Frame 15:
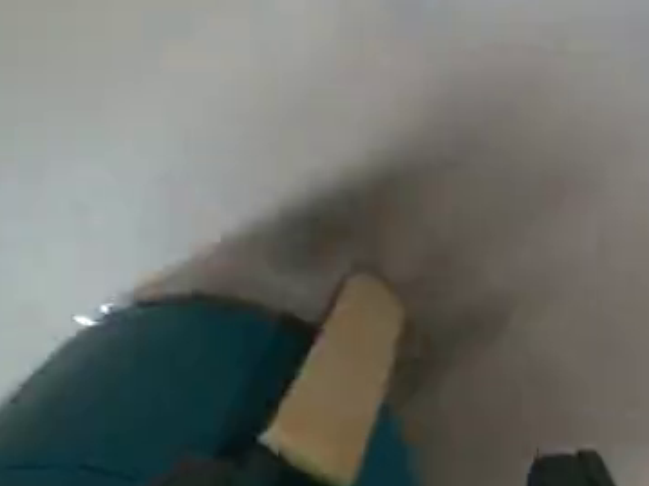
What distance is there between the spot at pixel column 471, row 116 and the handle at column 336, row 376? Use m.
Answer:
0.132 meters
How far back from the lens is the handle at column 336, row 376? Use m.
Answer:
0.273 meters
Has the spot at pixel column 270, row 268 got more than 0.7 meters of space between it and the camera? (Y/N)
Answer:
N
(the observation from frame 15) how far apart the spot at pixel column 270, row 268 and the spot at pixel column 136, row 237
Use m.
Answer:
0.071 meters
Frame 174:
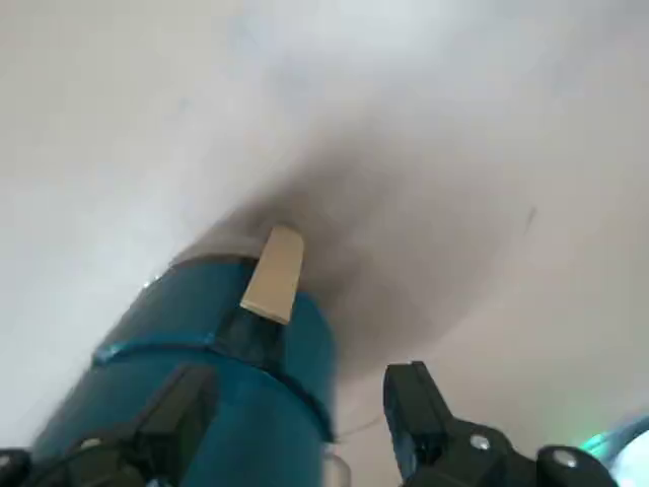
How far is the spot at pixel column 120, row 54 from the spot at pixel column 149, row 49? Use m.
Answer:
0.026 meters
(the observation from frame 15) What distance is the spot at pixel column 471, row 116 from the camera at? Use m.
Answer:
0.314 meters
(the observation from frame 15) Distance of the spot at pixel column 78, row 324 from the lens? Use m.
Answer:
0.405 meters
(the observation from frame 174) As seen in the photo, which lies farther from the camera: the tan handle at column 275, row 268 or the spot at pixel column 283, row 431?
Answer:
the tan handle at column 275, row 268
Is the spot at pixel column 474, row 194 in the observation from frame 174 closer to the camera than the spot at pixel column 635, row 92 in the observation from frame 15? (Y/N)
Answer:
N
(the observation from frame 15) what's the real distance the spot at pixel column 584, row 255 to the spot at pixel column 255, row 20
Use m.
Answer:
0.188 meters
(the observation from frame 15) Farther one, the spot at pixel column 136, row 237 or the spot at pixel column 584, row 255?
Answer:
the spot at pixel column 136, row 237
